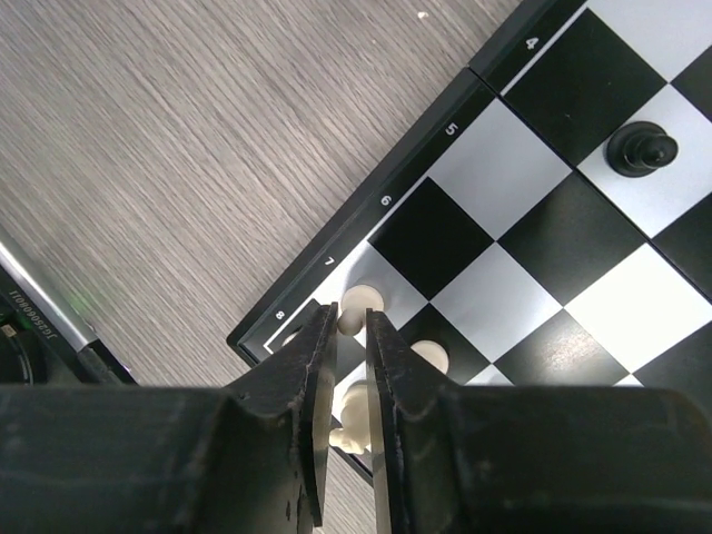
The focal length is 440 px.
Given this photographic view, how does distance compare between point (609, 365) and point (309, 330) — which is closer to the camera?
point (309, 330)

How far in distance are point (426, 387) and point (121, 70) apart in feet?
0.607

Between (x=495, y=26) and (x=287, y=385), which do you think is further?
(x=495, y=26)

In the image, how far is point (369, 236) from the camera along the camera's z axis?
15.5 cm

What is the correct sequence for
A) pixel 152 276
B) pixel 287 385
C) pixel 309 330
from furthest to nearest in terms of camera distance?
pixel 152 276, pixel 309 330, pixel 287 385

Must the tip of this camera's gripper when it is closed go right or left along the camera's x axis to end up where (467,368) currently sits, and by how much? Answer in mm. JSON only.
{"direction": "right", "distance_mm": 43}

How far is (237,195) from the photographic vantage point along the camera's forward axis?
18.3cm

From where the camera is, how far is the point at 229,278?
0.194 metres

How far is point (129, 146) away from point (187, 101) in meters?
0.037

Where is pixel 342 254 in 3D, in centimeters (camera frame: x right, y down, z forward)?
(-0.6, -0.4, 16.0)

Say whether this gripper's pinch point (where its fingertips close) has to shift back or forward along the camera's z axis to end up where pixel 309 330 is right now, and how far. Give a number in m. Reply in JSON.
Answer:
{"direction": "back", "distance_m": 0.029}

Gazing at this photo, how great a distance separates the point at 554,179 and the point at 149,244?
17.2 centimetres

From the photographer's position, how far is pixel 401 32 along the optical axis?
0.492 feet

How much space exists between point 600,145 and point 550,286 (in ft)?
0.150

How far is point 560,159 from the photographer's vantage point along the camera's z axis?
132 mm

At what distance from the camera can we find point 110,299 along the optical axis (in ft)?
0.710

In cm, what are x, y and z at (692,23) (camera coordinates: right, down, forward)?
(8.9, -6.5, 11.6)

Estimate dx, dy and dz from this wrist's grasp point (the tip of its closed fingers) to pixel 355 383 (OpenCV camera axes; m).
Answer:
(0.002, 0.028, 0.022)

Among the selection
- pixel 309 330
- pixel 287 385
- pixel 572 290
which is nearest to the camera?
pixel 287 385

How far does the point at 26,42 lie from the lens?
0.192 metres

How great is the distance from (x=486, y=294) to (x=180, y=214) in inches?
5.29

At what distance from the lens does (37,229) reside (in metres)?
0.218

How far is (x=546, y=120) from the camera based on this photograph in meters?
0.131

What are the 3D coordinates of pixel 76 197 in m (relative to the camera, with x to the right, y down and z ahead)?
(-0.134, -0.033, 0.206)

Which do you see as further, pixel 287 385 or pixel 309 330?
pixel 309 330

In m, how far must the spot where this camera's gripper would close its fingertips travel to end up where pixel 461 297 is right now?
0.039

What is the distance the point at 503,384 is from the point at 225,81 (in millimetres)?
157
